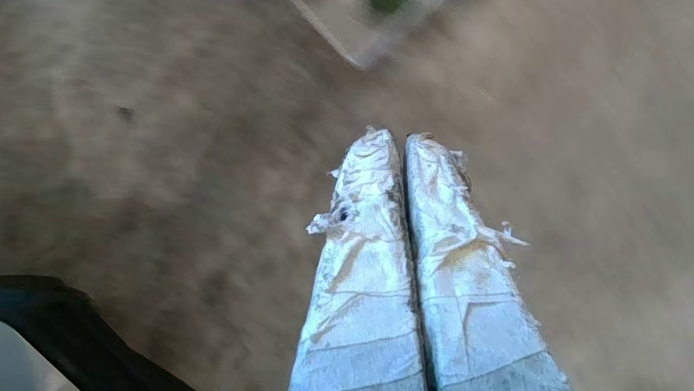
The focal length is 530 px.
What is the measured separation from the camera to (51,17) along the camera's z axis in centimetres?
57.8

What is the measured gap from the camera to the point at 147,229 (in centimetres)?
58.0

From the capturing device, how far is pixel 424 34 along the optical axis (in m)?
0.578

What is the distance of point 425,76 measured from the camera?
579 millimetres

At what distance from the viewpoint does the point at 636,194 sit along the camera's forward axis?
583 millimetres

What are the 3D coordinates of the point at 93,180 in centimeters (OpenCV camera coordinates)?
(-27.9, -1.6, 58.0)

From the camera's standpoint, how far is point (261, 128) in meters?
0.578

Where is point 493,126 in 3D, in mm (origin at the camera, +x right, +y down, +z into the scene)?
(162, -77, 581)

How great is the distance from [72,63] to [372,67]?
0.330 m

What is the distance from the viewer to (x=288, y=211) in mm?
580

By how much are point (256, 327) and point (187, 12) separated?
0.354 meters

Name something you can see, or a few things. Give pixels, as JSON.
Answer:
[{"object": "clear box", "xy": [360, 50]}]

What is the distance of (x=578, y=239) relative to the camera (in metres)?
0.583

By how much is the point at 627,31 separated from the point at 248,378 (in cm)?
57.2

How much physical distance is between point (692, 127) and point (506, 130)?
213 millimetres
